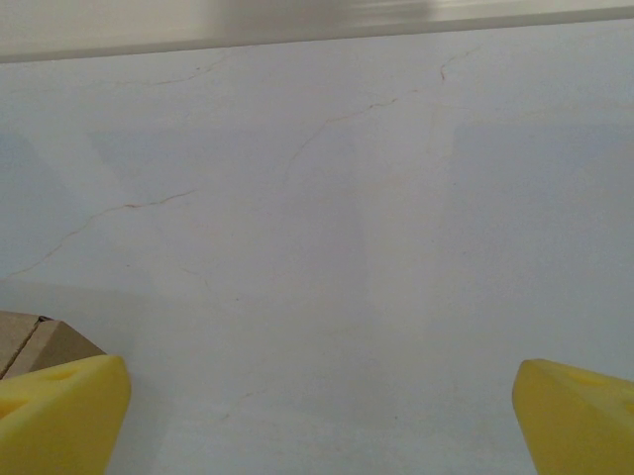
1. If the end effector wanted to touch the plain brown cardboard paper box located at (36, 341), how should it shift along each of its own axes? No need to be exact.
Left by 4 in; down by 1 in; forward by 2 in
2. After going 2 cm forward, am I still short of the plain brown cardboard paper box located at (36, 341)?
Yep
